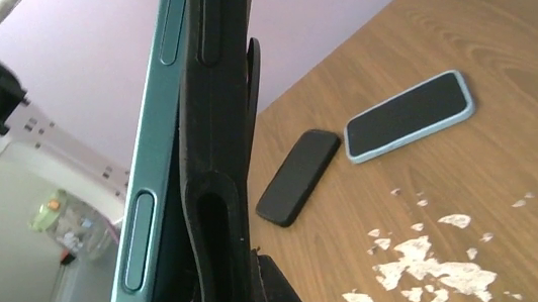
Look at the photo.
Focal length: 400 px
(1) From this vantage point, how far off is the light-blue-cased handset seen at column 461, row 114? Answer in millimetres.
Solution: 421 millimeters
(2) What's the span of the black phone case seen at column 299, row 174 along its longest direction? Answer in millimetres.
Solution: 150 millimeters
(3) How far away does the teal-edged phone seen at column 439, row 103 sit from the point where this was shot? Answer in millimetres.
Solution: 449 millimeters
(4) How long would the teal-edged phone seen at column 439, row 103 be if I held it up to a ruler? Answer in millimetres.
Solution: 153 millimeters
